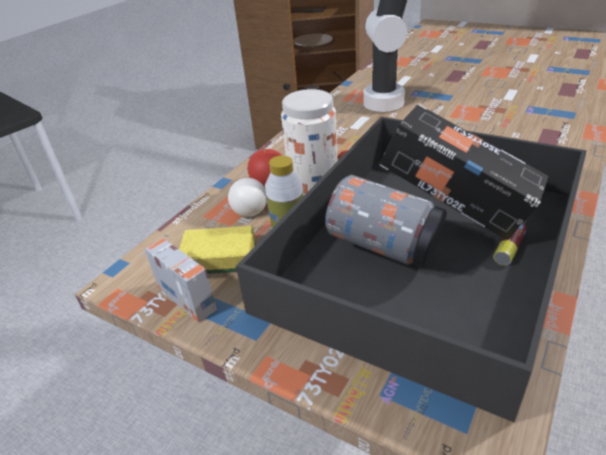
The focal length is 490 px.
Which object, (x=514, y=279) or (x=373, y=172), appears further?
(x=373, y=172)

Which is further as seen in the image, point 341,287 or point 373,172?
point 373,172

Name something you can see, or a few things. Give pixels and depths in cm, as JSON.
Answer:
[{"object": "box", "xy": [181, 279], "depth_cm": 53.3}, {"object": "jar", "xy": [310, 134], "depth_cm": 66.4}, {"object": "bottle", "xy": [282, 188], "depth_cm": 62.2}, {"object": "sponge", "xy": [218, 246], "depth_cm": 62.7}]

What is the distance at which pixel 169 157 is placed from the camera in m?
2.360

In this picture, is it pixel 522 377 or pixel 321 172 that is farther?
pixel 321 172

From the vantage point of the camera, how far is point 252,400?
1267 millimetres

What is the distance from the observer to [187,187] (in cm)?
213.2

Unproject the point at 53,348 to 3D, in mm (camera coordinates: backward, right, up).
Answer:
(-1458, -748, -362)

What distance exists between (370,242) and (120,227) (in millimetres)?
1576

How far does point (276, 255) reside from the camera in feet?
1.929

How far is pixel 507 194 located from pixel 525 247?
9.3 centimetres

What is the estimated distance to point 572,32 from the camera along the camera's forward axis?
1.276 meters

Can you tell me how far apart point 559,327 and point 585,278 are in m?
1.174

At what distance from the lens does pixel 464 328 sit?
0.526 m

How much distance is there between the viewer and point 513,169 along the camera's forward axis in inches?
23.32

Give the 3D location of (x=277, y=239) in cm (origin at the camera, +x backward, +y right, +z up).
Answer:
(-58.2, -3.0, -1.4)

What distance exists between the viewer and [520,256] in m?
0.609

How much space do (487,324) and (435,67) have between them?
31.31 inches
